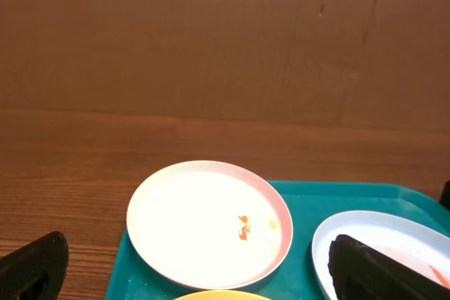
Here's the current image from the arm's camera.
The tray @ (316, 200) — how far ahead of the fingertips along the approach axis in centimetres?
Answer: Roughly 24.3 cm.
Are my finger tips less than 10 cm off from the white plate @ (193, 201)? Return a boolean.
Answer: false
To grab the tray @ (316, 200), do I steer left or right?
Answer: Hmm, right.
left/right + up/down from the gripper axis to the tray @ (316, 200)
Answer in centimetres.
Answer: The alignment correction needed for the tray @ (316, 200) in the end effector's frame is 16.6 cm right and 16.0 cm down.
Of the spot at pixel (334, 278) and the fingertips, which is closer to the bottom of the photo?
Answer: The spot at pixel (334, 278) is closer to the bottom edge than the fingertips.
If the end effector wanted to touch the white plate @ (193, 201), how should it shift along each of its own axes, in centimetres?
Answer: Move the gripper 0.7 cm left, 14.0 cm down and 21.6 cm forward.
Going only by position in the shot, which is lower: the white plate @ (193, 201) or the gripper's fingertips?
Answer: In the shot, the gripper's fingertips appear lower than the white plate @ (193, 201).
